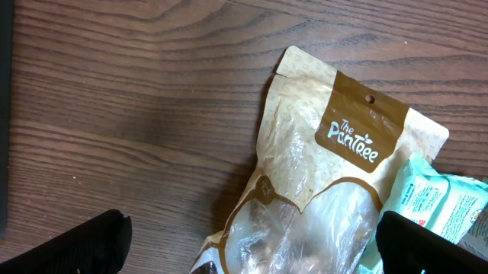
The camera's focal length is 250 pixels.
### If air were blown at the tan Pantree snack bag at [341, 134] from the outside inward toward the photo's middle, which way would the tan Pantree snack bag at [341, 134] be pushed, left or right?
left

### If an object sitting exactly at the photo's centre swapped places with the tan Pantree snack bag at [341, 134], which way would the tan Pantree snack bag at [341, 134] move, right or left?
left

